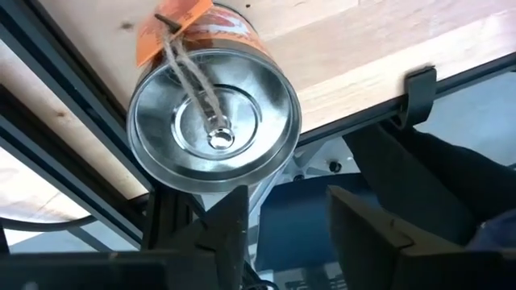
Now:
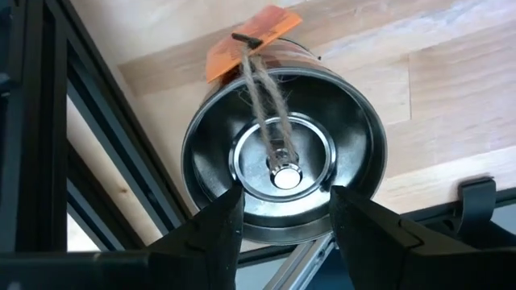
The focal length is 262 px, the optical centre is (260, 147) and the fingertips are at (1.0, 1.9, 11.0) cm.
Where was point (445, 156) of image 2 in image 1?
[393, 46]
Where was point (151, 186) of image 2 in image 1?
[91, 102]
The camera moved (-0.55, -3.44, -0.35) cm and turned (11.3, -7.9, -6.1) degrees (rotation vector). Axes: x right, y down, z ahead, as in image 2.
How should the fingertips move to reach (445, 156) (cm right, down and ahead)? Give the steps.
In image 1: (393, 46)
Lens distortion: small
Corrected for the turn = (393, 46) rotated by (-11.3, 7.9, 6.1) degrees = (442, 113)
Disparity in y = 113 − 156 = -43 px
Pixels from centre = 113 − 147 = -34 px
Depth = (focal length × move down − pixels from centre × move ahead) / disparity = (262 × (-3.44) − (-34) × (-0.35)) / (-43) = (-901.28 − 11.9) / (-43) = -913.18 / (-43) = 21.2 cm
Right of the camera ≈ 15.2 cm
Down from the camera ≈ 0.7 cm
From the fingertips = (right, down, depth) − fingertips = (15.2, 0.7, 21.2) − (1.0, 1.9, 11.0) = (14.2, -1.2, 10.2) cm
Between the fingers? no
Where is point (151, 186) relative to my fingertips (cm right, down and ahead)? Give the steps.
In image 1: (91, 102)
Lens distortion: small
Corrected for the turn = (91, 102) rotated by (-11.3, 7.9, 6.1) degrees = (143, 141)
Disparity in y = 141 − 186 = -45 px
Pixels from centre = 141 − 147 = -6 px
Depth = (focal length × move down − pixels from centre × move ahead) / disparity = (262 × (-3.44) − (-6) × (-0.35)) / (-45) = (-901.28 − 2.1) / (-45) = -903.38 / (-45) = 20.1 cm
Right of the camera = (x − centre x) × depth / focal length = (151 − 260) × 20.1 / 262 = -8.4 cm
Down from the camera = (y − centre y) × depth / focal length = (186 − 147) × 20.1 / 262 = 3.0 cm
From the fingertips = (right, down, depth) − fingertips = (-8.4, 3.0, 20.1) − (1.0, 1.9, 11.0) = (-9.4, 1.1, 9.1) cm
Between the fingers? no
